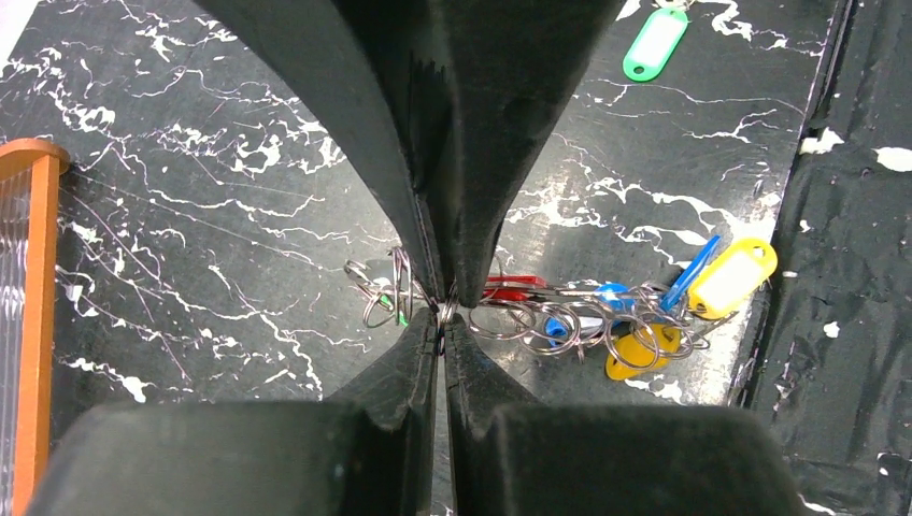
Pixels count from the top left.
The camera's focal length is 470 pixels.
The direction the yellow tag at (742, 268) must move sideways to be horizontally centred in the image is left.
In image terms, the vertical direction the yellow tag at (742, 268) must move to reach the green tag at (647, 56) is up.
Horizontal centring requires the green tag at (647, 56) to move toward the left.
